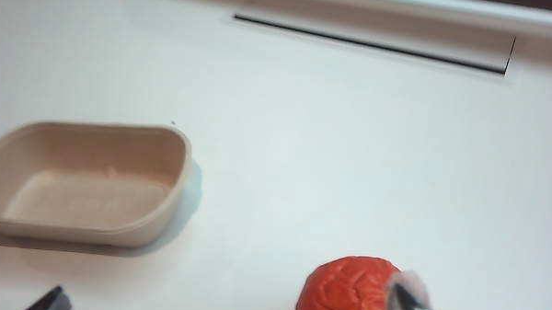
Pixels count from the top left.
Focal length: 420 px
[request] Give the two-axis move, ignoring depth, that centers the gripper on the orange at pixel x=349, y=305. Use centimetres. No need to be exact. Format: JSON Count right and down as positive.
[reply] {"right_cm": 5, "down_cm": 11}
